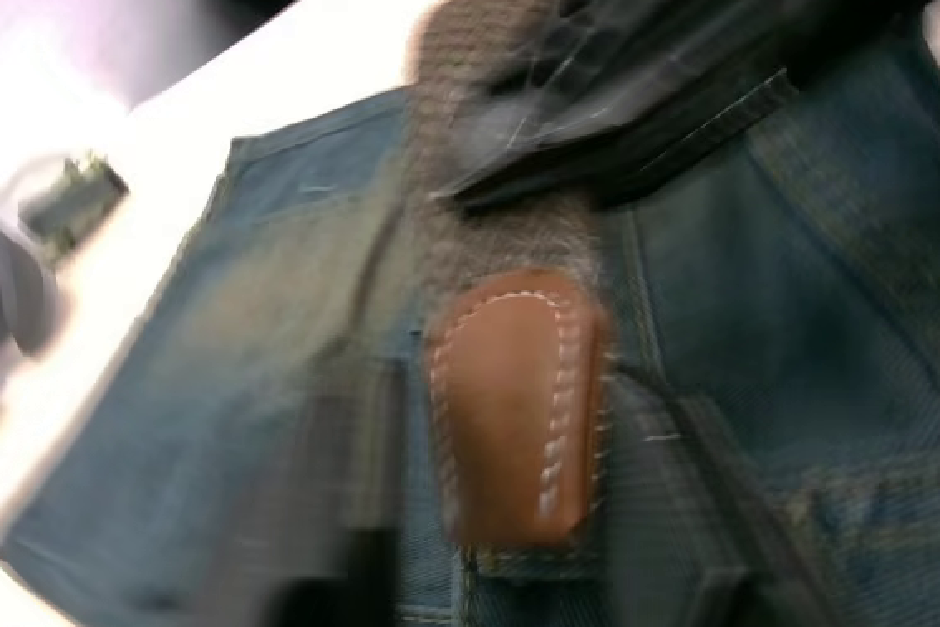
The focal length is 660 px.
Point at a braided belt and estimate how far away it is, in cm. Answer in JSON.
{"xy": [519, 402], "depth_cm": 8.9}
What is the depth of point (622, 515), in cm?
7.9
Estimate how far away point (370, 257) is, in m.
0.28
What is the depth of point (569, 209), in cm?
10.3
